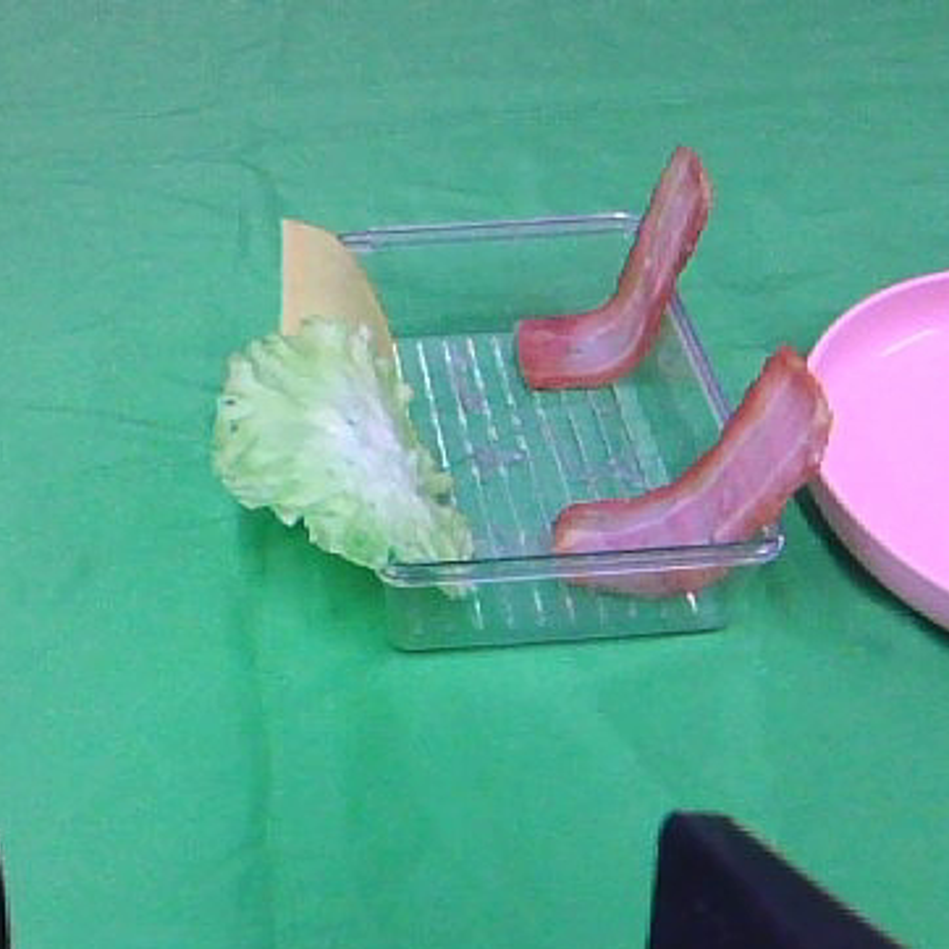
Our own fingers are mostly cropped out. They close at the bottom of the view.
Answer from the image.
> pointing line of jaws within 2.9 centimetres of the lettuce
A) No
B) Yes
A)
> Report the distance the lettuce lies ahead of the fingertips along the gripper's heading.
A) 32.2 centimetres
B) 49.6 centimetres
A)
